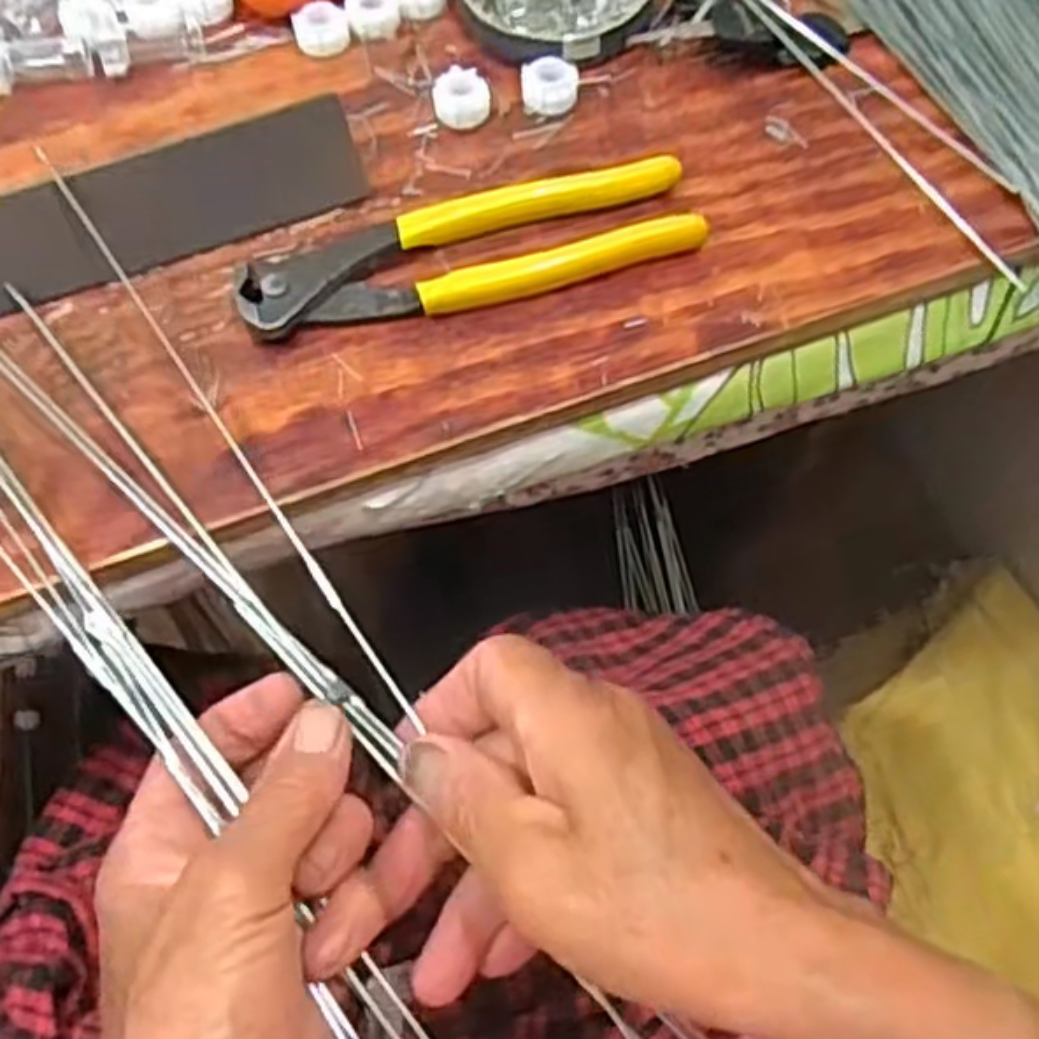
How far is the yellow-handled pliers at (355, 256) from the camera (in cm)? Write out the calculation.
Edges: (240, 318), (698, 215)
Physical size parallel to the image plane ≈ 16.7 cm
Size in pixels = √((698 − 240)² + (318 − 215)²) = 469 px
Focal length ≈ 1090 px
Distance from the camera = focal length × physical size ÷ size in pixels = 1090 × 16.7 ÷ 469 = 38.8 cm
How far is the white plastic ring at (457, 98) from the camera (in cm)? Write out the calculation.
Edges: (460, 65), (460, 131)
Physical size parallel to the image plane ≈ 2.5 cm
Size in pixels = 131 − 65 = 66 px
Distance from the camera = focal length × physical size ÷ size in pixels = 1090 × 2.5 ÷ 66 = 41.3 cm
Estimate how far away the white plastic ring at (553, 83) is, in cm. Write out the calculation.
Edges: (550, 55), (550, 118)
Physical size parallel to the image plane ≈ 2.4 cm
Size in pixels = 118 − 55 = 63 px
Distance from the camera = focal length × physical size ÷ size in pixels = 1090 × 2.4 ÷ 63 = 41.5 cm
